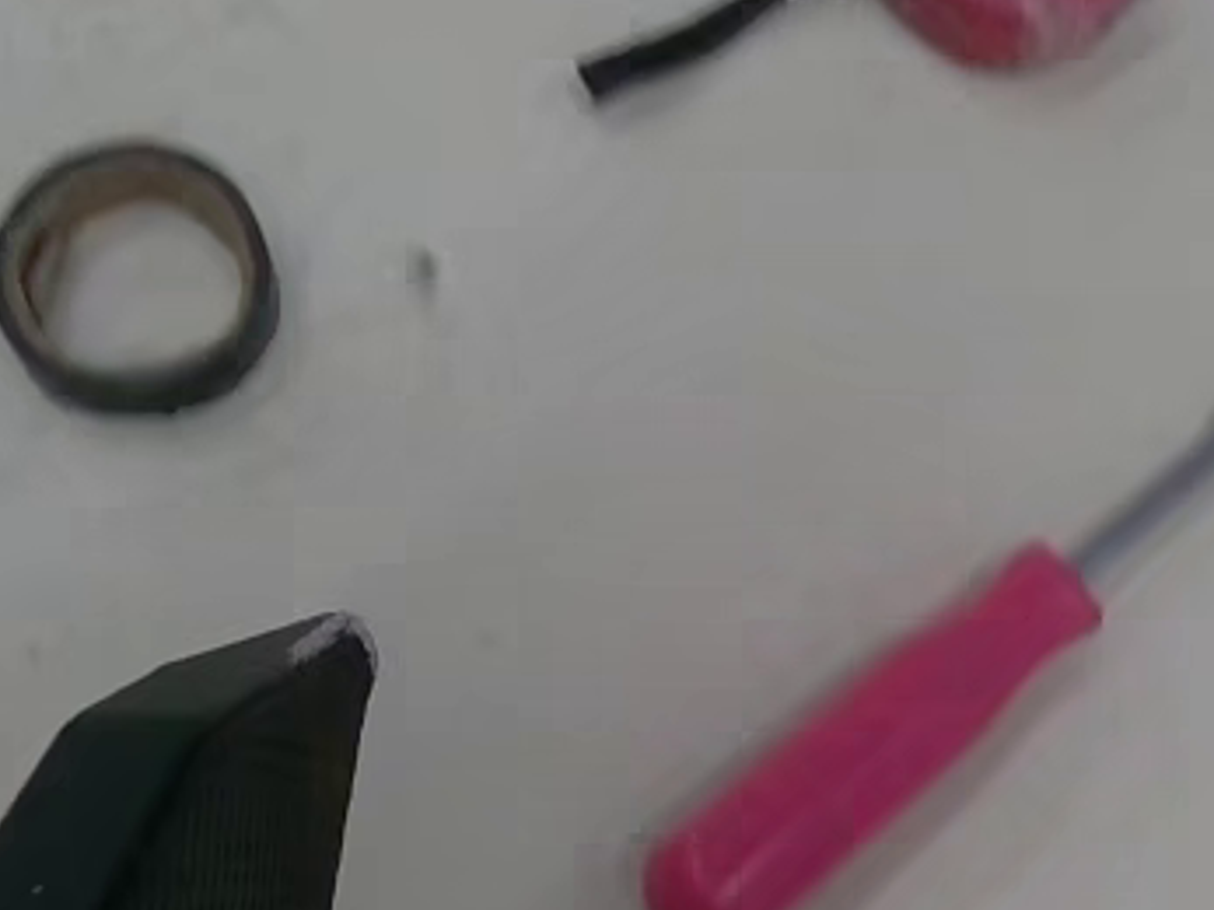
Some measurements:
Q: How wide must the gripper open to fit around the dark tape roll? Use centimeters.
A: About 4.0 cm
